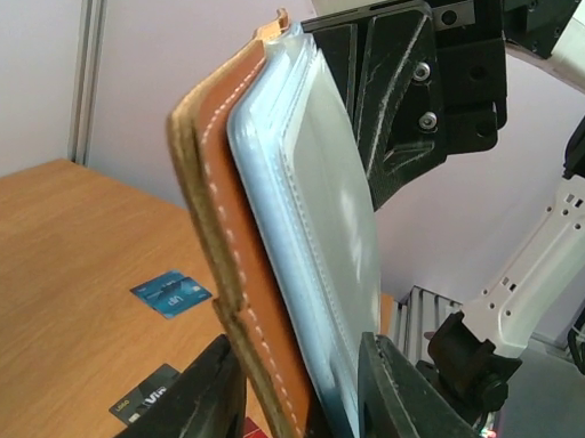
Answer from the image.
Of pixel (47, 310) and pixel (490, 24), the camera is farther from pixel (47, 310).
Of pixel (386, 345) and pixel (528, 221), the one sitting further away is pixel (528, 221).
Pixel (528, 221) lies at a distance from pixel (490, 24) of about 65.6 centimetres.
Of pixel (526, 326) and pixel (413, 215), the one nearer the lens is pixel (526, 326).
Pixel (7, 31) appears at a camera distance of 67.2 centimetres.
